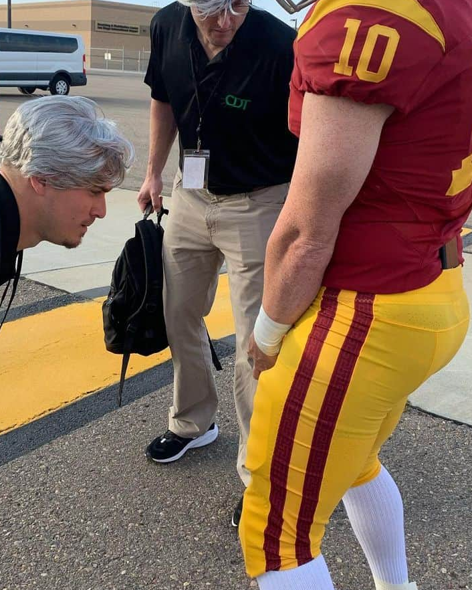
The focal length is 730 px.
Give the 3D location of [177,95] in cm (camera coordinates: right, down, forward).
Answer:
(-22, -75, 269)

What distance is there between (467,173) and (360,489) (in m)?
0.88

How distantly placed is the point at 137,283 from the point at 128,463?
75 centimetres

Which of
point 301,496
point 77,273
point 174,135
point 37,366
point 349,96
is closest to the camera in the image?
point 349,96

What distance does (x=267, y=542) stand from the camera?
161 centimetres

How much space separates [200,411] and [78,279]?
2285 millimetres

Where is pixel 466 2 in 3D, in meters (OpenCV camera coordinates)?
(0.45, -0.57, 1.39)

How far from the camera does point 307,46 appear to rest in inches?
53.0

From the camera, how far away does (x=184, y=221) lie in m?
2.78

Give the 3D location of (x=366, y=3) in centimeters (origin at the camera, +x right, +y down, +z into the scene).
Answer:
(24, -53, 129)

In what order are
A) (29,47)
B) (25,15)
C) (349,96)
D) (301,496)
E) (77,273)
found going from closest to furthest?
(349,96) → (301,496) → (77,273) → (29,47) → (25,15)

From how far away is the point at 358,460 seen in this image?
1.57m

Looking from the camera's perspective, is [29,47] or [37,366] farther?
[29,47]

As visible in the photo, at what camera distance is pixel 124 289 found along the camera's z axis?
287cm

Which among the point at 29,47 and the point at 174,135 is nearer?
the point at 174,135

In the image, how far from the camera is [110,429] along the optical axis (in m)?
3.23

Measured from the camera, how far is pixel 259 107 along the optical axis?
2.53 meters

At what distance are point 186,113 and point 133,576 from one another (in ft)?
5.28

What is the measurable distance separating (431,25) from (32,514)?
7.05ft

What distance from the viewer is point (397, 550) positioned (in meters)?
1.98

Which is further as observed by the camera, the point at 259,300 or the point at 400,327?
the point at 259,300

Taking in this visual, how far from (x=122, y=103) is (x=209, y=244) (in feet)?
61.5

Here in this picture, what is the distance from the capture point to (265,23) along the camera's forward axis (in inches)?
100
